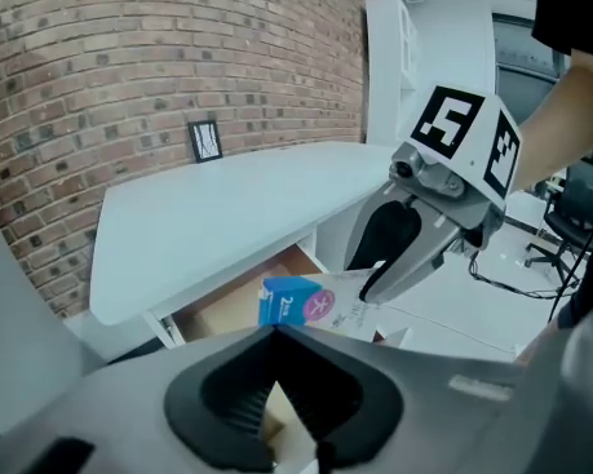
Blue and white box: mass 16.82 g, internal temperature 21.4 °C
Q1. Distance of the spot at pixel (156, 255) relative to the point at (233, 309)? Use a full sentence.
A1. The vector from the point at (233, 309) to the spot at pixel (156, 255) has a length of 24.8 cm.

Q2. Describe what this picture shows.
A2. A hand-held gripper with black-and-white square markers holds a small blue and white box near an open drawer of a white table, with a brick wall behind.

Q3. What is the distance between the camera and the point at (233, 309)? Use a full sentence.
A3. The z-distance from the camera to the point at (233, 309) is 38.6 cm.

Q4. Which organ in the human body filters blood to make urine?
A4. The kidney

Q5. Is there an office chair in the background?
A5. Yes, on the right

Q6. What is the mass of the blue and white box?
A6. 16.82 g

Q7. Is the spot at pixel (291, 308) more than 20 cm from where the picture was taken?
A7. no

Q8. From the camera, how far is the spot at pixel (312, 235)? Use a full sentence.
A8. The depth of the spot at pixel (312, 235) is 40.6 cm.

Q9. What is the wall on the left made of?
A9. Brick

